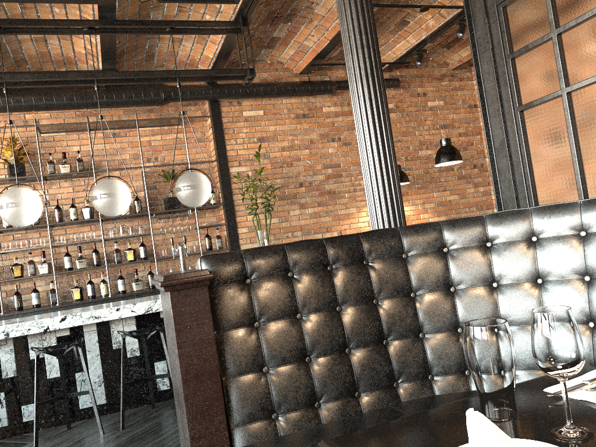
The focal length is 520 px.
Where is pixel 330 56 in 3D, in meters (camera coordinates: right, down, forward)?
(0.45, -2.26, 7.00)

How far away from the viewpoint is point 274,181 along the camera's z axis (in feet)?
21.2

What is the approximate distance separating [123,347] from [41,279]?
2.71 meters

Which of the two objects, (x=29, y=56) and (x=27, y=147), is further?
(x=27, y=147)

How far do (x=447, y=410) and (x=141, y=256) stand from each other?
5.64m

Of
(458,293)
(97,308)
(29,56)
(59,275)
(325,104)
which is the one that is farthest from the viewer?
(325,104)

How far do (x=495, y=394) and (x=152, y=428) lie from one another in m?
3.31

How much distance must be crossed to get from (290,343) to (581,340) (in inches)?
48.2

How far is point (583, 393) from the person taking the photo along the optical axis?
1.18m

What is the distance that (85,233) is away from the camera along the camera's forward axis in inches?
240

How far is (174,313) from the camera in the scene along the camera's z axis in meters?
1.84

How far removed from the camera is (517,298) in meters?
2.11

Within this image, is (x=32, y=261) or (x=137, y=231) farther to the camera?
(x=137, y=231)

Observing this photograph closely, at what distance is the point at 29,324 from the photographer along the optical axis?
4.02 metres

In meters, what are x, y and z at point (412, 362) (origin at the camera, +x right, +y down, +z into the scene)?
(0.48, 0.58, 2.15)

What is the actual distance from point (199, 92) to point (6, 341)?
356 centimetres

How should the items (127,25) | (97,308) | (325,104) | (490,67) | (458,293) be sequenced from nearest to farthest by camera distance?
(458,293), (490,67), (97,308), (127,25), (325,104)

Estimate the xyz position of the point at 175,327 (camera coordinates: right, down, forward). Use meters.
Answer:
(-0.44, 0.37, 1.84)

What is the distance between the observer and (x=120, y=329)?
4.43 meters

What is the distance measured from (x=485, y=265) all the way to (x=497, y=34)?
1.53 meters

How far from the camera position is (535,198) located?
2.89m

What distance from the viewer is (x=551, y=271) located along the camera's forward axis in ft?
6.76
